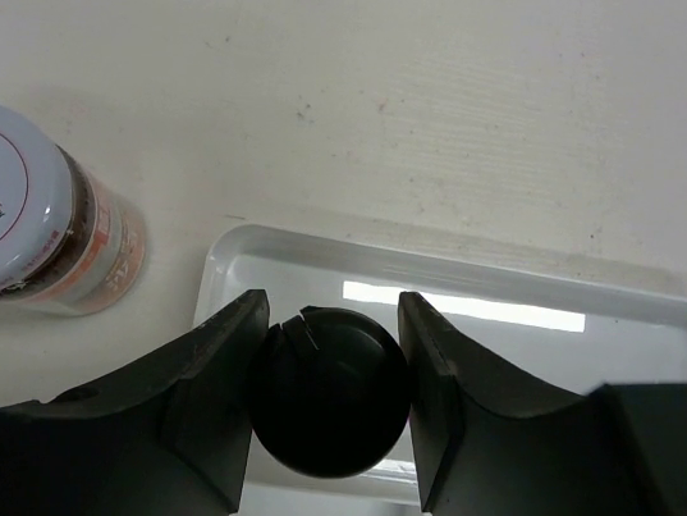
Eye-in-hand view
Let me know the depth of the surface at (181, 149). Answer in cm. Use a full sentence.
The surface at (181, 149) appears at a camera distance of 26 cm.
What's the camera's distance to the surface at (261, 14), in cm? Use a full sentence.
Seen from the camera, the surface at (261, 14) lies at a depth of 27 cm.
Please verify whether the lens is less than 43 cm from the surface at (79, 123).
yes
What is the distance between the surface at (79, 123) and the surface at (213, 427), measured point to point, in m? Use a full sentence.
The estimated distance from the surface at (213, 427) to the surface at (79, 123) is 0.22 m.
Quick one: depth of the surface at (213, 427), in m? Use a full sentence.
From the lens, the surface at (213, 427) is about 0.10 m away.
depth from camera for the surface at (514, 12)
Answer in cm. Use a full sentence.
The surface at (514, 12) appears at a camera distance of 29 cm.
